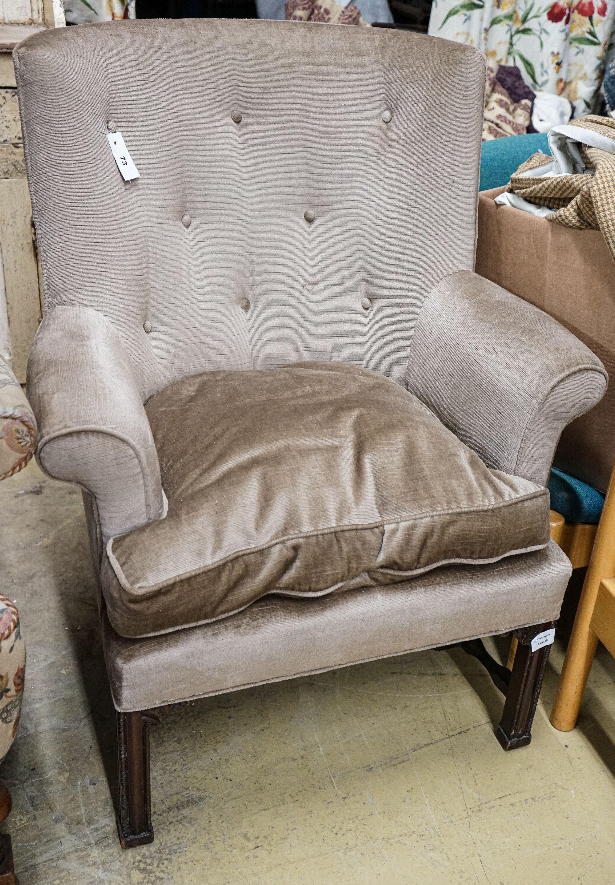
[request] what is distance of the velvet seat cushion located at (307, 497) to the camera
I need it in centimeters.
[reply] 151.6 centimeters
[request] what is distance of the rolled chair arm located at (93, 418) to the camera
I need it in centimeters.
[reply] 143.4 centimeters
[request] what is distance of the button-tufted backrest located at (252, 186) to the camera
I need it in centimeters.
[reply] 185.3 centimeters
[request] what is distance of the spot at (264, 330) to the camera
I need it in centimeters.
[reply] 192.7 centimeters
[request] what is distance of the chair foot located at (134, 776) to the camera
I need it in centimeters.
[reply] 153.7 centimeters
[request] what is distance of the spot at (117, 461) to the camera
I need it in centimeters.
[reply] 145.2 centimeters
